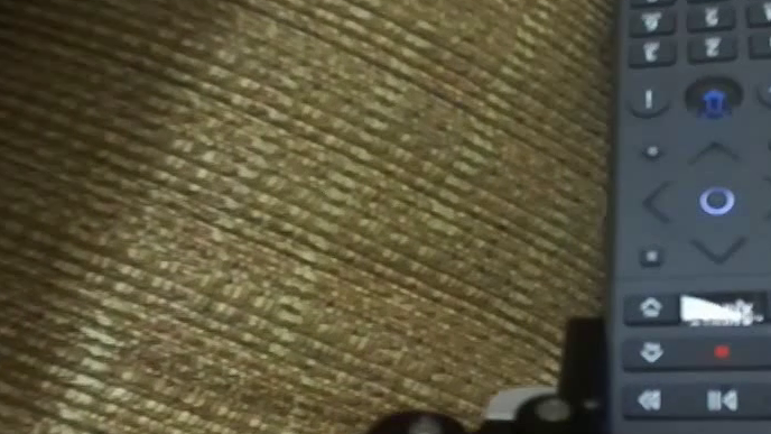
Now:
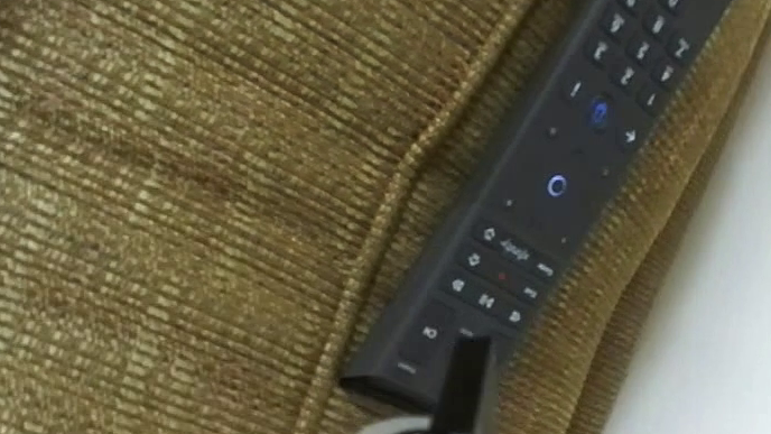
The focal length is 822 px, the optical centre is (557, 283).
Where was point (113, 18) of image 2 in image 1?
[240, 232]
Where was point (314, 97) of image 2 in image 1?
[482, 297]
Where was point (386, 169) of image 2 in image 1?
hidden
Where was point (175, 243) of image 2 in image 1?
out of view
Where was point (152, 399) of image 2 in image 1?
out of view
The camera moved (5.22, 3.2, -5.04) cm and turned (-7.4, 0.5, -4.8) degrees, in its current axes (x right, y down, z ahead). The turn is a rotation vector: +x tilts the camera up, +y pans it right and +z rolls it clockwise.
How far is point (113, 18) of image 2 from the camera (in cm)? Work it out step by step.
In image 1: (240, 232)
Lens distortion: small
With the camera's turn undone = (240, 232) rotated by (7.4, -0.5, 4.8) degrees = (236, 96)
Parallax in x = 236 - 113 = 123 px
Pixels from centre = 236 - 557 = -321 px
Depth = (focal length * move right - pixels from centre * move ahead) / parallax = (822 * 5.22 - (-321) * (-5.04)) / 123 = (4290.84 - 1617.84) / 123 = 2673 / 123 = 21.7 cm
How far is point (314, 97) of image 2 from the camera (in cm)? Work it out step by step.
In image 1: (482, 297)
Lens distortion: small
With the camera's turn undone = (482, 297) rotated by (7.4, -0.5, 4.8) degrees = (478, 184)
Parallax in x = 478 - 314 = 164 px
Pixels from centre = 478 - 557 = -79 px
Depth = (focal length * move right - pixels from centre * move ahead) / parallax = (822 * 5.22 - (-79) * (-5.04)) / 164 = (4290.84 - 398.16) / 164 = 3892.68 / 164 = 23.7 cm
